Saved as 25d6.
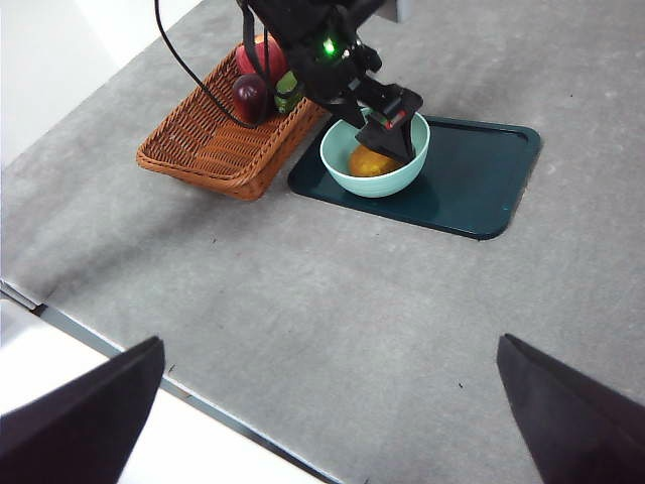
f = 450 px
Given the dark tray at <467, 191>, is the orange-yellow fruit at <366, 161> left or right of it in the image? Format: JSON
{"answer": "left"}

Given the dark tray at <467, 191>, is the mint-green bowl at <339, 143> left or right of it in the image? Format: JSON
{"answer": "left"}

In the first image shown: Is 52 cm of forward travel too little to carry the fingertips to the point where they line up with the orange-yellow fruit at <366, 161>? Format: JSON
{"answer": false}

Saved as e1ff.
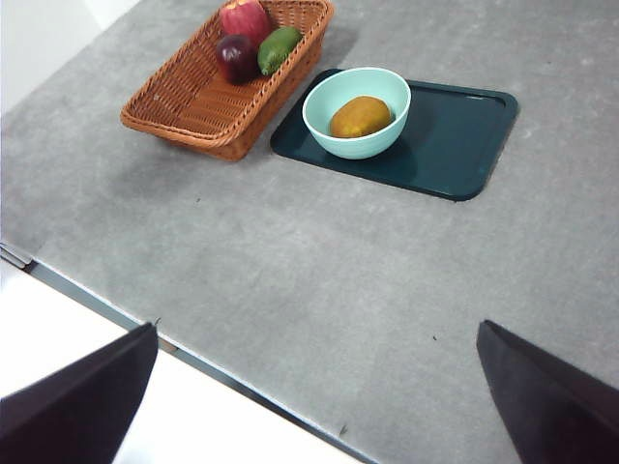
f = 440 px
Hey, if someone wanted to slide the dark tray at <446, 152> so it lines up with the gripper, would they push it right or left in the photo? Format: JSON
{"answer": "left"}

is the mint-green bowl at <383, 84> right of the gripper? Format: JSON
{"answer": true}

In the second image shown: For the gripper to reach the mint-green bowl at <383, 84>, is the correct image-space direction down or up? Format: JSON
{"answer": "up"}

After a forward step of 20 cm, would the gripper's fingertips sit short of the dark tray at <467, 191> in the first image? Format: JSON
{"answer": true}

